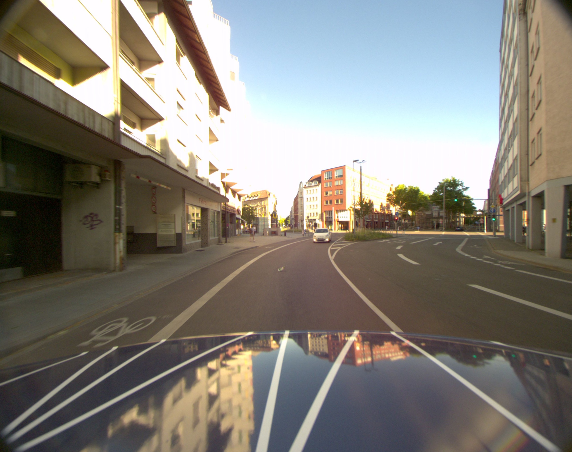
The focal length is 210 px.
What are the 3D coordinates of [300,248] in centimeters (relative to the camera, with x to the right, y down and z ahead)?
(117, 182, 1629)

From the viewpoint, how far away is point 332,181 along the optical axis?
7335cm

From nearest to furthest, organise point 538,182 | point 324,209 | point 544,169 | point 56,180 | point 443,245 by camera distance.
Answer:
point 56,180
point 544,169
point 538,182
point 443,245
point 324,209

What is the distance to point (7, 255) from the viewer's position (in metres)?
5.34

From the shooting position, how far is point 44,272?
614cm

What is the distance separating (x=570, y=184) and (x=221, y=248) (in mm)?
19168

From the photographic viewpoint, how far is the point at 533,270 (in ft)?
27.1

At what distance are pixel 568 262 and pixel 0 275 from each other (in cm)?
2012

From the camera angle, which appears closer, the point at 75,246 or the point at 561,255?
the point at 75,246

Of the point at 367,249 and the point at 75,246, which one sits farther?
the point at 367,249

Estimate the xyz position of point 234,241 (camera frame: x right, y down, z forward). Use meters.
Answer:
(-5.72, 1.70, 23.19)

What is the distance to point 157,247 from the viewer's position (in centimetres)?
1124

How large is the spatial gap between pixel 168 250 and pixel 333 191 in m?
66.8

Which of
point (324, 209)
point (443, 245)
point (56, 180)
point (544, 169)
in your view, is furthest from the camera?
point (324, 209)

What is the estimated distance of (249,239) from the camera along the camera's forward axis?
26877 mm

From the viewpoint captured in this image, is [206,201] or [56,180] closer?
[56,180]

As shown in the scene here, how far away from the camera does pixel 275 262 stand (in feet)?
33.1

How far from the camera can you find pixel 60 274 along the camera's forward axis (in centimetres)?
655

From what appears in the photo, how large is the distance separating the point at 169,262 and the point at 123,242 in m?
2.71

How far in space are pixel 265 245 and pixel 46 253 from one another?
595 inches

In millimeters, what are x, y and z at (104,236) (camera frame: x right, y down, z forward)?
(-5918, 340, 6774)

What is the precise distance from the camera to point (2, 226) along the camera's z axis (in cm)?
526

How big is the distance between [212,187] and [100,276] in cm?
1164
